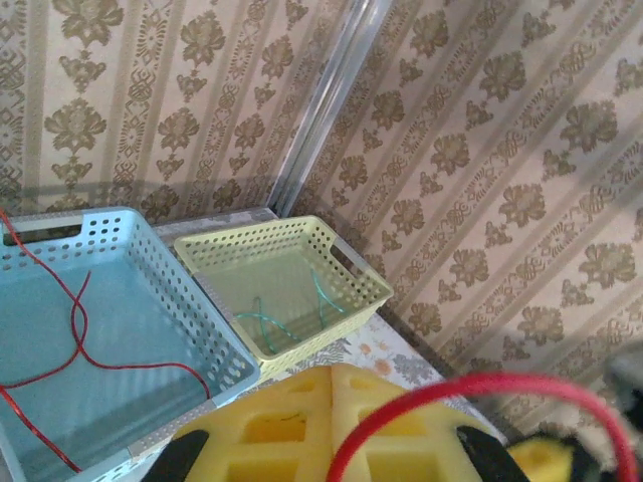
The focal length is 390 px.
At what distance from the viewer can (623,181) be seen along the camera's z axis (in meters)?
0.519

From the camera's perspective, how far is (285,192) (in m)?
0.854

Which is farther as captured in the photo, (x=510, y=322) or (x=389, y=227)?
(x=389, y=227)

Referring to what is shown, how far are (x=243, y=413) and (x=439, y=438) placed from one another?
0.034 metres

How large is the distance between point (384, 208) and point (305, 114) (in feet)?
0.785

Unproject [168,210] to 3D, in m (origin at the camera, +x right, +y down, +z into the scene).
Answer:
(-0.271, -0.054, 0.675)

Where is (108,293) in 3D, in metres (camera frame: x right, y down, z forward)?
(-0.274, 0.066, 0.492)

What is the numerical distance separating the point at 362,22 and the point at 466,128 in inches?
10.16

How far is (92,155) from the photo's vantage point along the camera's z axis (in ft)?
1.675

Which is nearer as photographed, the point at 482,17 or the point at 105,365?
the point at 105,365

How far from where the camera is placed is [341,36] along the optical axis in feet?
2.256

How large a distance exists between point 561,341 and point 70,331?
67.3 cm

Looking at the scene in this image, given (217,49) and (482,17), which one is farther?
(482,17)

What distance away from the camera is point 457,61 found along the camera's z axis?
613mm

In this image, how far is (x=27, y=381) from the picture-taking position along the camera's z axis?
37.2cm

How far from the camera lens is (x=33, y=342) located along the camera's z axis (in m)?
0.406

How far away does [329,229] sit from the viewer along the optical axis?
2.305 feet

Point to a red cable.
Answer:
(472, 387)
